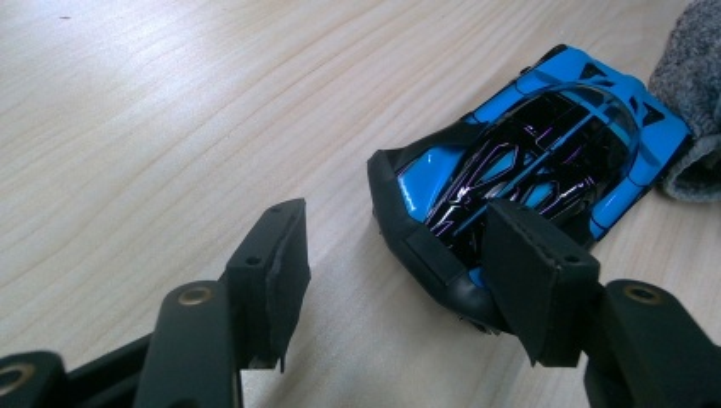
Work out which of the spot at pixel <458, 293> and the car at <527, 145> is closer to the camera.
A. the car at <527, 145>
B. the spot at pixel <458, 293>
B
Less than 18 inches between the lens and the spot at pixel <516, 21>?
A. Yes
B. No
A
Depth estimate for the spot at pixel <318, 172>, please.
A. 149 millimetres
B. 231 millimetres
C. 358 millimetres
A
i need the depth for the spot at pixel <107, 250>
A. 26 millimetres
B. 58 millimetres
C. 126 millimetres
C
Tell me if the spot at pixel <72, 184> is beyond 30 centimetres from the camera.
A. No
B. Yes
A
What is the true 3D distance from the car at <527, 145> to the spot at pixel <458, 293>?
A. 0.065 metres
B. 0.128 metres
A
